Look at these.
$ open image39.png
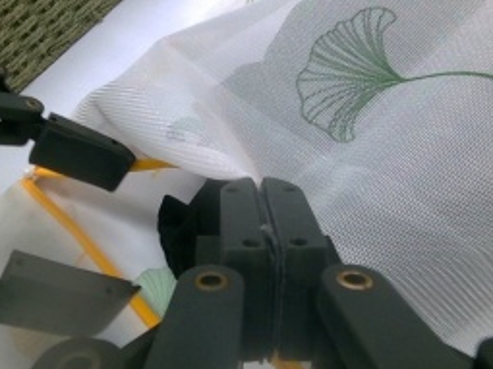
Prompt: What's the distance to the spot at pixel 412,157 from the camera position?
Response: Its depth is about 8.7 inches.

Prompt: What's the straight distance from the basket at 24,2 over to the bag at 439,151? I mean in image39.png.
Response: Estimated: 11.1 inches.

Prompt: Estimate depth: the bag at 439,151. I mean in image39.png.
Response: It's roughly 8.6 inches from the lens.

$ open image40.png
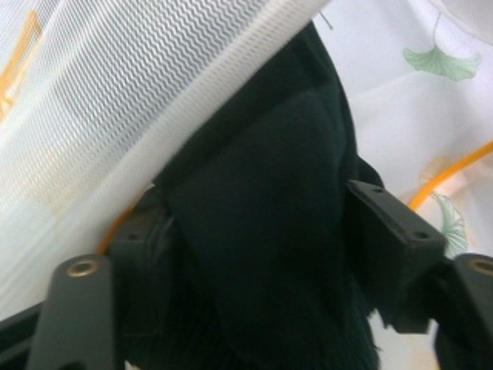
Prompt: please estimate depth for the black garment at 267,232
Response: Estimated at 3.8 inches.

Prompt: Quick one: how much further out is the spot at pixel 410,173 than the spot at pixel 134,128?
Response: Around 5.4 inches deeper.

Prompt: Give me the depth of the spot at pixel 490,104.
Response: I'd say 10.8 inches.

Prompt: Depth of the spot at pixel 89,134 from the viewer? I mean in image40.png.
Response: About 3.4 inches from the camera.

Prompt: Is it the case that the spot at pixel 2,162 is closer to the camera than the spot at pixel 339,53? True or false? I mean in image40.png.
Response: True.

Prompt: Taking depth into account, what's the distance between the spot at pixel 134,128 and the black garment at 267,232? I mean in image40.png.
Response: About 1.8 inches apart.

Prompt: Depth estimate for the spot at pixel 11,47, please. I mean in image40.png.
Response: Its depth is about 5.9 inches.

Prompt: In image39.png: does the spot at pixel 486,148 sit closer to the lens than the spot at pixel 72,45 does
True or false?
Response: True.

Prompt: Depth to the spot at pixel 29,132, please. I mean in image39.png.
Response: Around 6.6 inches.

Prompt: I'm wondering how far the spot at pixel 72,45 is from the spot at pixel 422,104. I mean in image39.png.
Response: approx 10.2 inches

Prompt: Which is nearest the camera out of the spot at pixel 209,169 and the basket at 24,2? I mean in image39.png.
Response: The spot at pixel 209,169 is nearer.

